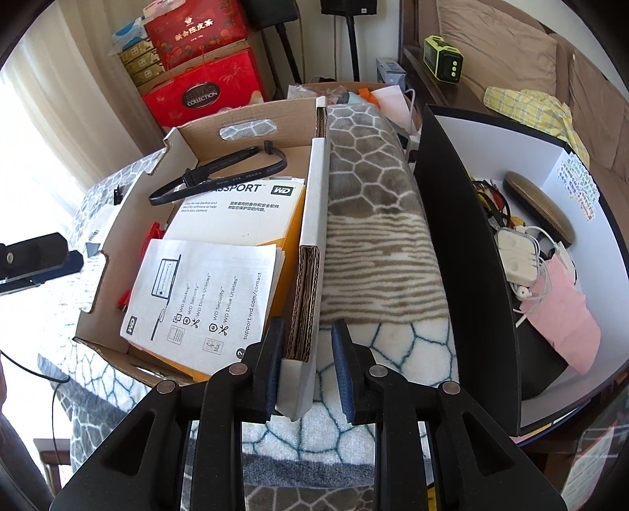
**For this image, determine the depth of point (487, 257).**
135 mm.

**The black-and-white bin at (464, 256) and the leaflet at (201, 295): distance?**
198 mm.

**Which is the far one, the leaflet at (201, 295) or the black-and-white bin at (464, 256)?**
The black-and-white bin.

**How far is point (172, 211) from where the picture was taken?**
231 mm.

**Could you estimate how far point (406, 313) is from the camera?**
152 mm.

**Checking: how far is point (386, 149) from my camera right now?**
230 mm.

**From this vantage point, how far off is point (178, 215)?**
170 mm.

